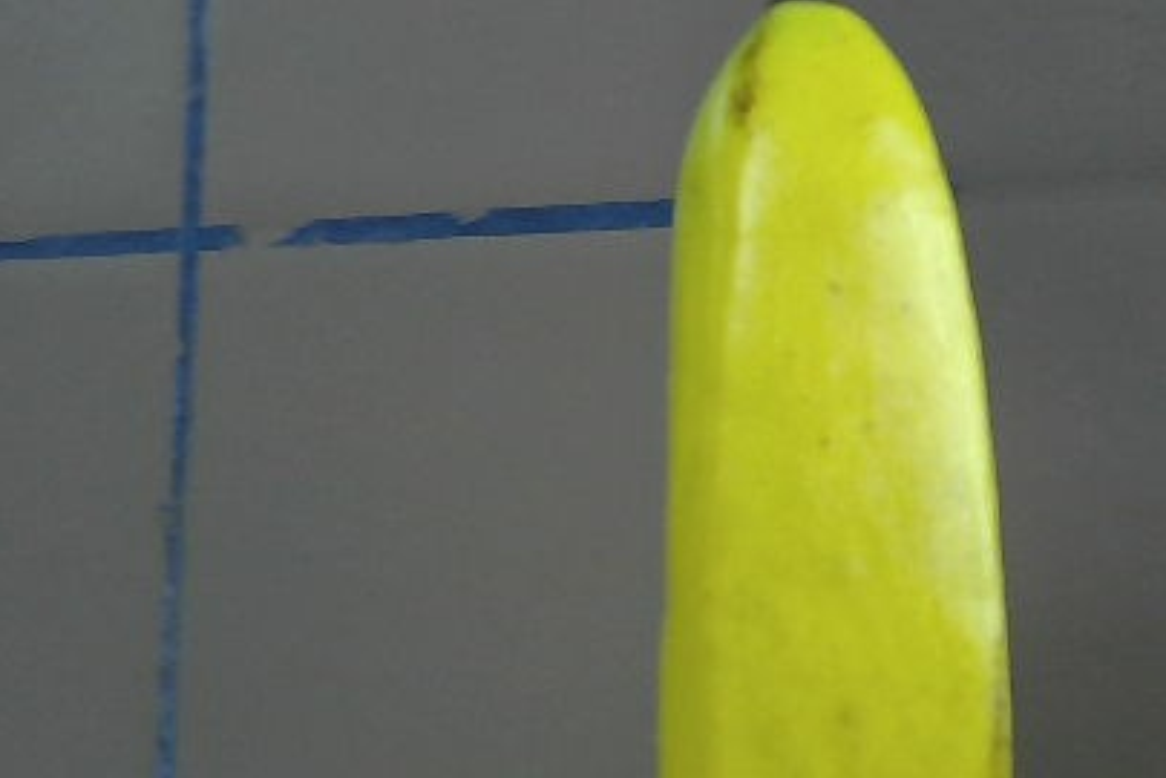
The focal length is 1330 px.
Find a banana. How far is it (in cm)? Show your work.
Pixel: (833, 730)
Opposite edges: (666, 569), (1000, 569)
Apparent size = 1000 - 666 = 334 px
Real size: about 3.1 cm
Distance = focal length * real size / apparent size = 1330 * 3.1 / 334 = 12.3 cm
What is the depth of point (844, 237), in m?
0.126
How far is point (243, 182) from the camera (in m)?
0.533
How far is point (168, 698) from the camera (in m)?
0.533
